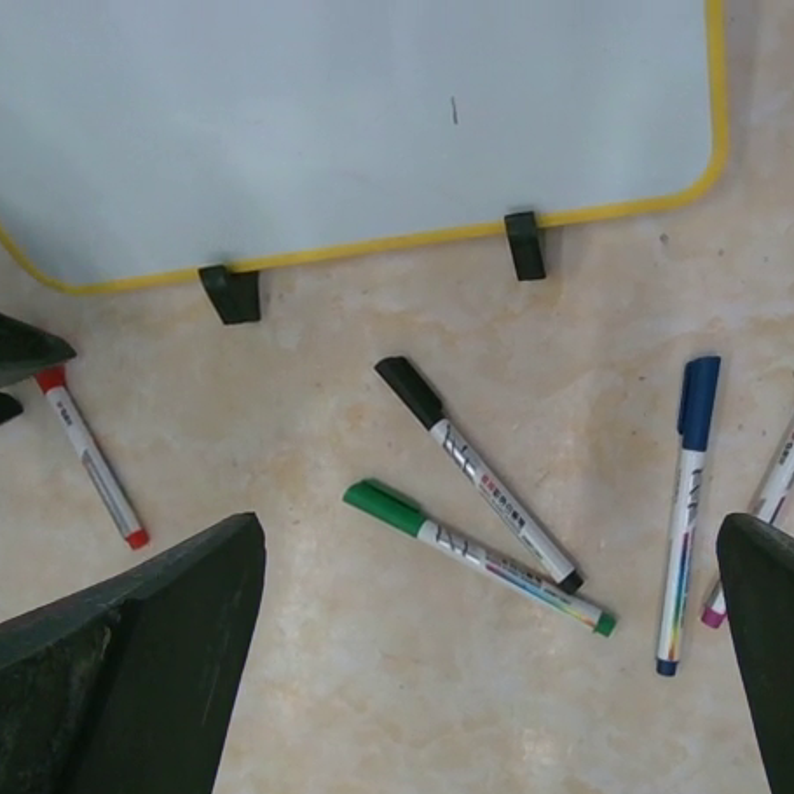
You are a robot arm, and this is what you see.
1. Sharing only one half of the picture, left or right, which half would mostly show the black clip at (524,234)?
Right
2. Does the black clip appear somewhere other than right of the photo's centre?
No
